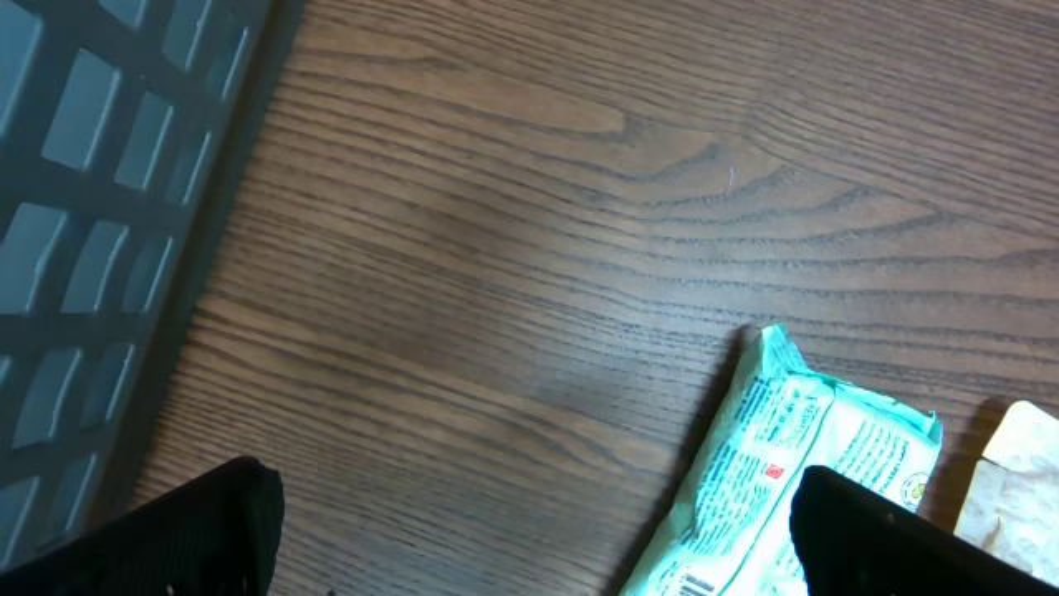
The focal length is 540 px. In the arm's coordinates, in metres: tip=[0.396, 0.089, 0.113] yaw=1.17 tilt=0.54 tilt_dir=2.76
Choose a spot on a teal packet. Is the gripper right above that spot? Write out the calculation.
Teal packet: pixel (800, 421)
Going straight down, the gripper lands at: (532, 409)
Offset right in the picture: about 0.091 m
Offset up in the picture: about 0.001 m
Picture right, in the arm's axes = (cos(yaw), sin(yaw)) = (cos(1.17), sin(1.17)) = (0.390, 0.921)
Picture up, in the arm's axes = (-sin(yaw), cos(yaw)) = (-0.921, 0.390)
Move = offset right * picture right + offset up * picture up = 0.091 * (0.390, 0.921) + 0.001 * (-0.921, 0.390) = (0.035, 0.084) m
Goal = tip + move = (0.396, 0.089) + (0.035, 0.084) = (0.431, 0.173) m
Distance to move = sqrt(0.035^2 + 0.084^2) = 0.091 m
Lined up (within 0.02 m)? 0.091 >= 0.02, so no
